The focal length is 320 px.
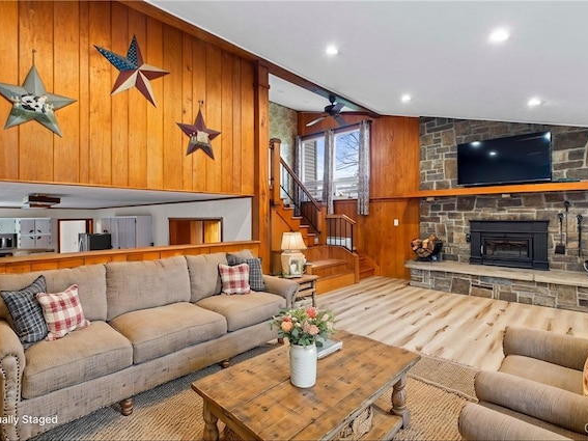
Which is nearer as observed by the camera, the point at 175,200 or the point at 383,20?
the point at 383,20

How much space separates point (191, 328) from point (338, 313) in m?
2.40

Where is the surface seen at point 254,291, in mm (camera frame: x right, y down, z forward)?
(-446, 800, 3620)

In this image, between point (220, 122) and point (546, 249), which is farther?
point (546, 249)

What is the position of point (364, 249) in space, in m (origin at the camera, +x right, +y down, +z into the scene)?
(1.65, 0.68, 7.47)

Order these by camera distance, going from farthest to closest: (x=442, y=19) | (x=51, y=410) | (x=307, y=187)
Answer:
(x=307, y=187) → (x=442, y=19) → (x=51, y=410)

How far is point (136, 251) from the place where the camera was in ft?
11.4

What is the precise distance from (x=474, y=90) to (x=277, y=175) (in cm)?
310

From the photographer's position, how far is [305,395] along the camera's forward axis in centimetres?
170

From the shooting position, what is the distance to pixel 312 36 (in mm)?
3193

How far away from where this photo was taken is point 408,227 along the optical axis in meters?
6.83

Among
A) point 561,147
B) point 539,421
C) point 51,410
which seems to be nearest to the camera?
point 539,421

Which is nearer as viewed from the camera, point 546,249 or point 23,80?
point 23,80

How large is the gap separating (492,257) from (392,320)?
9.24 ft

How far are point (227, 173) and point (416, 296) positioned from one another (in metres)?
3.73

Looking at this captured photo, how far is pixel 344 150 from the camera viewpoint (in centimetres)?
793

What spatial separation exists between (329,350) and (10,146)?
298 centimetres

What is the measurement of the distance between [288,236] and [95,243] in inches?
168

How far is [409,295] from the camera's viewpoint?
5520 mm

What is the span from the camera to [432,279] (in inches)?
233

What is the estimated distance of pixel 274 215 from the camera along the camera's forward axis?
532 cm

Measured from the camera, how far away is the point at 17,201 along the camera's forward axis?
5.57m

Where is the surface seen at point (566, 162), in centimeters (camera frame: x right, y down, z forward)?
(429, -91, 501)
